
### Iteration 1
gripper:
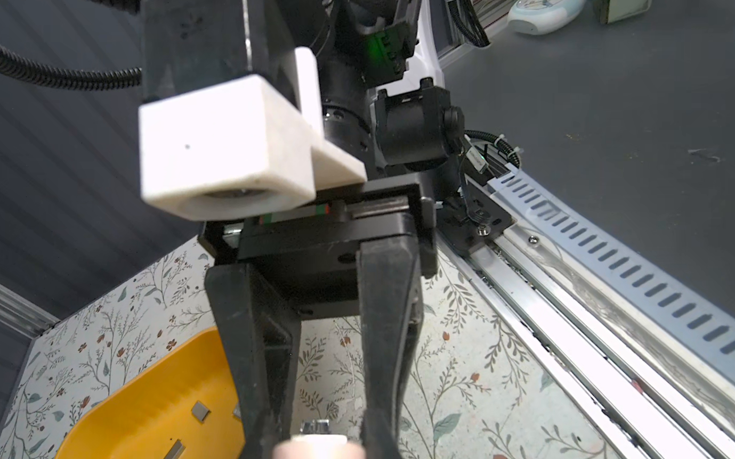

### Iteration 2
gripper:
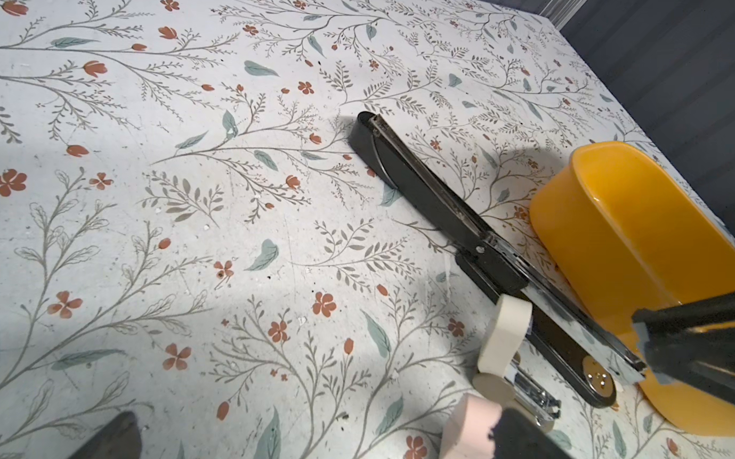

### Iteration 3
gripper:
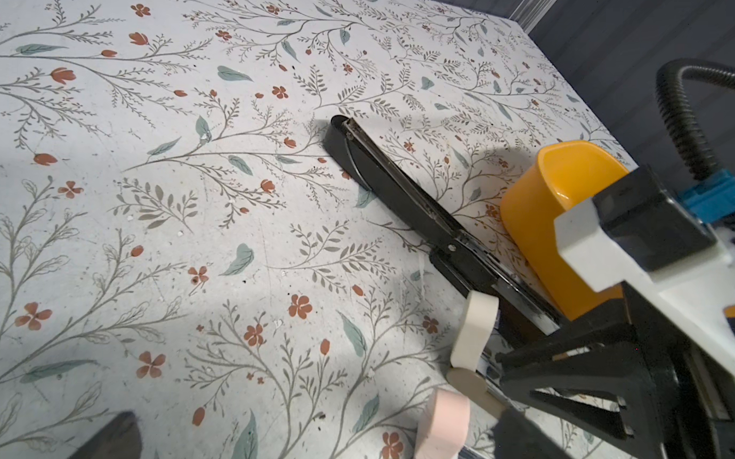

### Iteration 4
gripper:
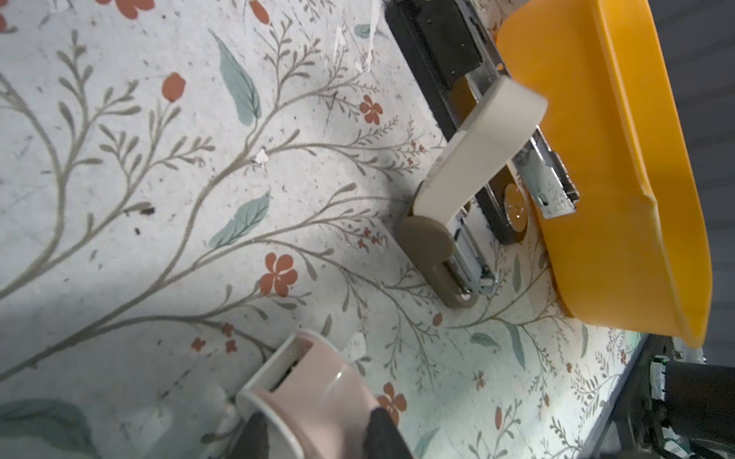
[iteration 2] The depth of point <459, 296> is 11.6 inches.
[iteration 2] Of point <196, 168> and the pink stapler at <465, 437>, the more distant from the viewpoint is point <196, 168>.
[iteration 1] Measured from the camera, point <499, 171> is 19.2 inches away.
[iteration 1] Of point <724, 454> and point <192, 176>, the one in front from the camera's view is point <192, 176>.
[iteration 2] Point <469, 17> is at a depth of 23.4 inches.
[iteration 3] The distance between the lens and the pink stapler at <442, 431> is 6.8 inches.
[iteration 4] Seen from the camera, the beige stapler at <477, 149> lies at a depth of 4.8 inches.
